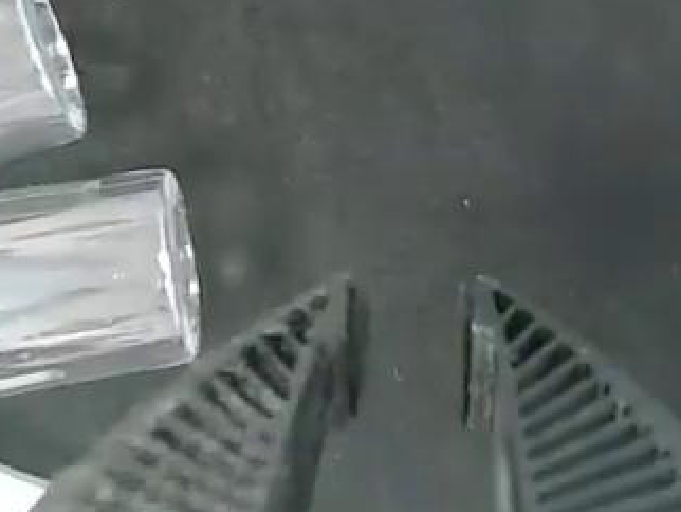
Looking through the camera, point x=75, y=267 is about 205 mm away.
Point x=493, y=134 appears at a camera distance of 234 mm.
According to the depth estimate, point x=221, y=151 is 232 mm from the camera.
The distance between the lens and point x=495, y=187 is 233 mm.
